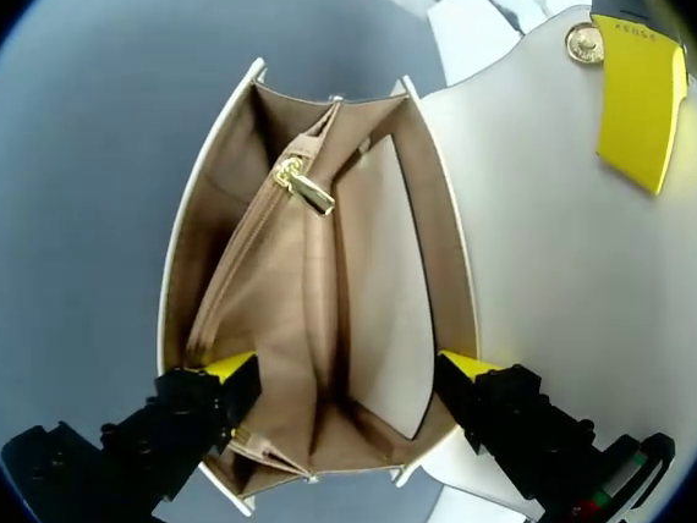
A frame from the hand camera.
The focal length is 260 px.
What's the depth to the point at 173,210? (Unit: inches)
5.8

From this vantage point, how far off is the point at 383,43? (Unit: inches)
10.5

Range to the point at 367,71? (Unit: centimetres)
24.5

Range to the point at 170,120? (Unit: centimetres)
14.1

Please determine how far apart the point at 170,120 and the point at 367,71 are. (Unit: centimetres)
22.2

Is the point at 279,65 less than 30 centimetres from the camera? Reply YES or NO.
YES

